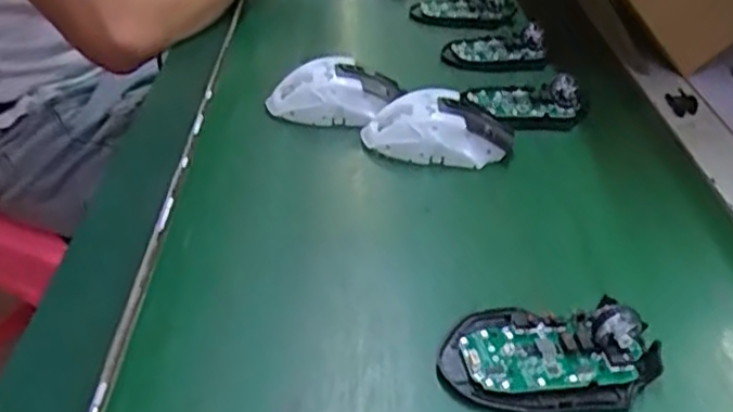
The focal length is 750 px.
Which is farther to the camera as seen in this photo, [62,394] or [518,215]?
[518,215]

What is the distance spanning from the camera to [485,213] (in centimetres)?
51.8

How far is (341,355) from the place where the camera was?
39.9 cm

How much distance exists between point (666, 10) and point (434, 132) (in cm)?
30.1

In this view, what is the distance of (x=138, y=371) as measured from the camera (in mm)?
396

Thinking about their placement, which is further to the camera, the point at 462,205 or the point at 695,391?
the point at 462,205

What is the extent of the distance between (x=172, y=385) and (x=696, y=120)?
1.630 feet

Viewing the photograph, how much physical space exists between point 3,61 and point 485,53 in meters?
0.539

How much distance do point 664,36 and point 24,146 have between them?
2.276 feet

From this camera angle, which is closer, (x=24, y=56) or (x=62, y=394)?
(x=62, y=394)

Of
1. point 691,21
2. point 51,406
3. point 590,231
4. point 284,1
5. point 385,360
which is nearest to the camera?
point 51,406

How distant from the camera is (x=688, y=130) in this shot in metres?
0.636

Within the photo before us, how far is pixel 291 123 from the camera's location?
0.601 m

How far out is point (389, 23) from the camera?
0.851 meters

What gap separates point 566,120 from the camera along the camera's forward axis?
0.633m

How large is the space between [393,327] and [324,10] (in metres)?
0.507

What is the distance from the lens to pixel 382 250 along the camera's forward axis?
0.491 meters

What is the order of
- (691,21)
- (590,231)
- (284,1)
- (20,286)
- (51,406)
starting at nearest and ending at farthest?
(51,406)
(590,231)
(691,21)
(284,1)
(20,286)

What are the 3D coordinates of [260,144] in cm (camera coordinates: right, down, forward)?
(-8.2, -4.7, 57.6)

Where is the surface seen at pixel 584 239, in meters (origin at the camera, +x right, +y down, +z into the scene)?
(0.145, 0.022, 0.494)

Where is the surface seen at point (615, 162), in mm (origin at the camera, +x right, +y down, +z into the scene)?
(192, -34, 575)

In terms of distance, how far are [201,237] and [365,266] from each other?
0.348 feet

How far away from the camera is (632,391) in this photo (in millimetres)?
383
